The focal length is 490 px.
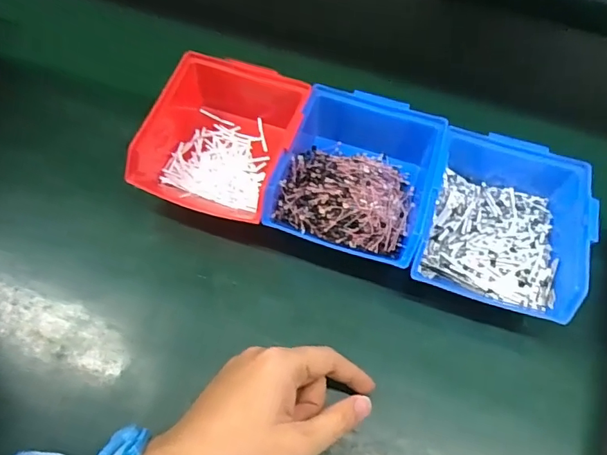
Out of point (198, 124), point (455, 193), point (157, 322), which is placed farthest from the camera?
point (198, 124)

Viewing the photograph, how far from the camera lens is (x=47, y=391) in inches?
14.29

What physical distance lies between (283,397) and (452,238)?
7.94 inches

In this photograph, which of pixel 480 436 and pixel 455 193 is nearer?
pixel 480 436

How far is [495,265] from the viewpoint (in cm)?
39.8

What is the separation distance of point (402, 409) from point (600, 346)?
0.538 ft

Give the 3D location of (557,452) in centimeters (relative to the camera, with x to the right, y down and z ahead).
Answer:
(18.5, 16.4, 35.4)

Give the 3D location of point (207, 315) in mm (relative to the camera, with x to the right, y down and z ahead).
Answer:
(-78, 72, 397)

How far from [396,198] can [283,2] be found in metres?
0.378

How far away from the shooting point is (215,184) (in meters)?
0.430

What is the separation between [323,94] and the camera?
41.4cm

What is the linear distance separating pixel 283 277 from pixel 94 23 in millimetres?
395

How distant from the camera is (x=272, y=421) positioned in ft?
0.952

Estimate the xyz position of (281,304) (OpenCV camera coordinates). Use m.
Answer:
(-0.018, 0.065, 0.411)

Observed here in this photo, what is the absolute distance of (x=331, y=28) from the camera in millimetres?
664

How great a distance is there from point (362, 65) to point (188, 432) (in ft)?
1.809

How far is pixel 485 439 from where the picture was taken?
0.359 meters

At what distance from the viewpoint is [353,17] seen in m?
0.664

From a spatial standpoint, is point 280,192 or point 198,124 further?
point 198,124

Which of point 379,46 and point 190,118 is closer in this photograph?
point 190,118

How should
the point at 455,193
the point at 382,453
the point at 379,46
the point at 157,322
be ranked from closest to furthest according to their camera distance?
1. the point at 382,453
2. the point at 157,322
3. the point at 455,193
4. the point at 379,46

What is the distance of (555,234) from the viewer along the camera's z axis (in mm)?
410

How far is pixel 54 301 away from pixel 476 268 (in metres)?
0.340
